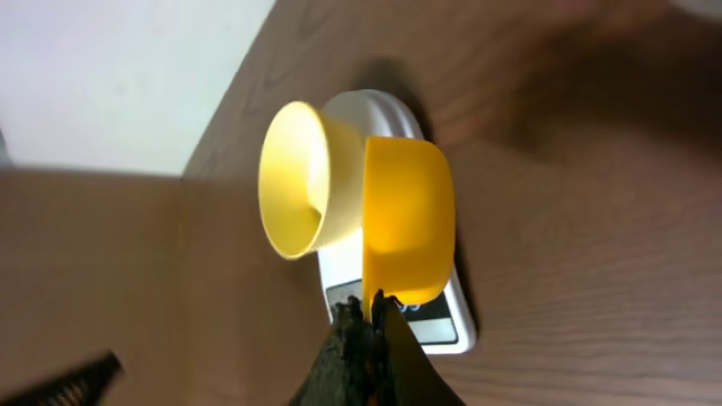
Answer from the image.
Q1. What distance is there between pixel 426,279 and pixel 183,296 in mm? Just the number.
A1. 955

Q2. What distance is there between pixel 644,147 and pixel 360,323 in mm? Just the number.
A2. 169

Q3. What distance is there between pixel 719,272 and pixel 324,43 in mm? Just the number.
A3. 383

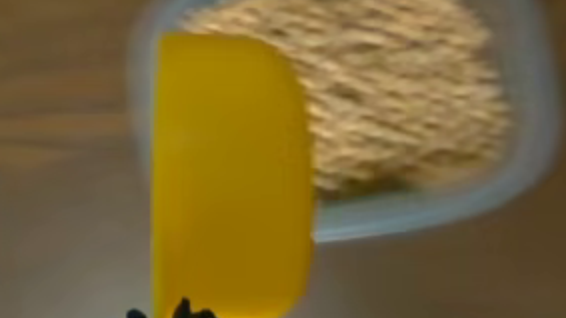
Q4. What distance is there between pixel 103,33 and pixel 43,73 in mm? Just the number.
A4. 42

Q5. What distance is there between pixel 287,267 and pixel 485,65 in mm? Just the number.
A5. 220

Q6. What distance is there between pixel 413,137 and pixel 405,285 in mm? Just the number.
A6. 87

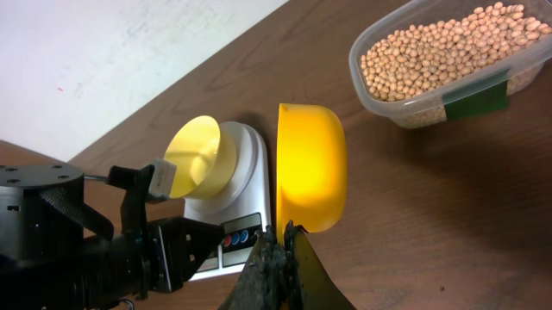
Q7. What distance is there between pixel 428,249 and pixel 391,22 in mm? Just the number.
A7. 222

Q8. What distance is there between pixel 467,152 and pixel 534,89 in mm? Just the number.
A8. 77

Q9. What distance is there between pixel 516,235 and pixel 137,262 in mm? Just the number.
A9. 312

